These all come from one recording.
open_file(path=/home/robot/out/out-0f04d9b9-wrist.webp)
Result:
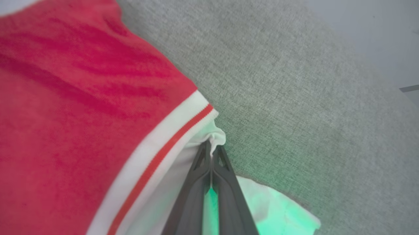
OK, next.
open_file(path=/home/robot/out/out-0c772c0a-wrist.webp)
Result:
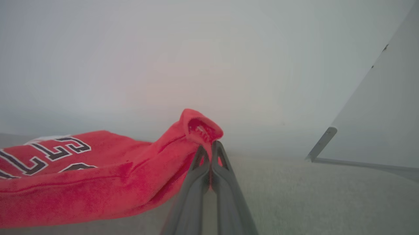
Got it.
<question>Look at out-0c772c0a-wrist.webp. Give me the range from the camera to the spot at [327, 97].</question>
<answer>~320 millimeters</answer>
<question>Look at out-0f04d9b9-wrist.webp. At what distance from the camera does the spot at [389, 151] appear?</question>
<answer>~120 millimeters</answer>
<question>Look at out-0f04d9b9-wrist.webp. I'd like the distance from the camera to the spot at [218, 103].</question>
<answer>~103 millimeters</answer>
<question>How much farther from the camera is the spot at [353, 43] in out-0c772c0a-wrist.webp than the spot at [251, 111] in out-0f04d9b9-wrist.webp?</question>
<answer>142 millimeters</answer>
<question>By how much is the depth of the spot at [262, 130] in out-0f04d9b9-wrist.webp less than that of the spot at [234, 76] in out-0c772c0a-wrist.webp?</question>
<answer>206 millimeters</answer>
